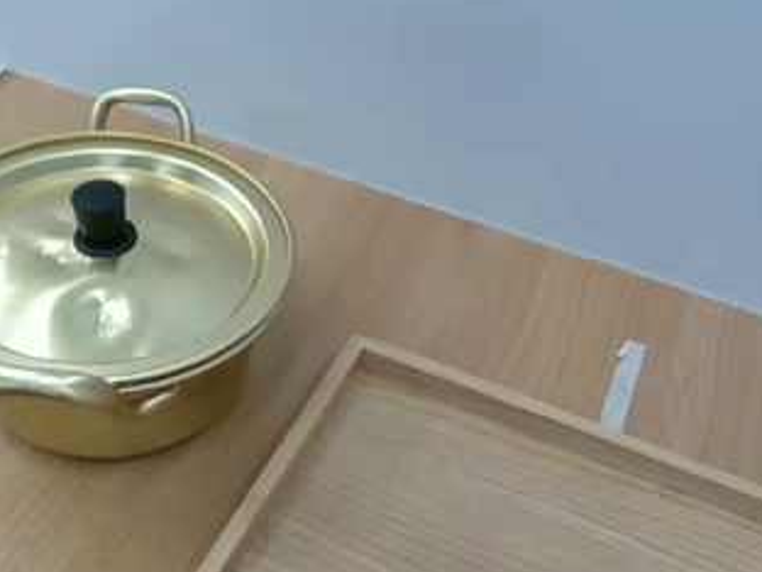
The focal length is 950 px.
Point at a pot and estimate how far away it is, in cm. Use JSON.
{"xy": [98, 272], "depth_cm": 40.2}
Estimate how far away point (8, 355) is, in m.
0.368
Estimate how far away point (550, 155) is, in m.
0.524
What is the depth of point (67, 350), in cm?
37.7
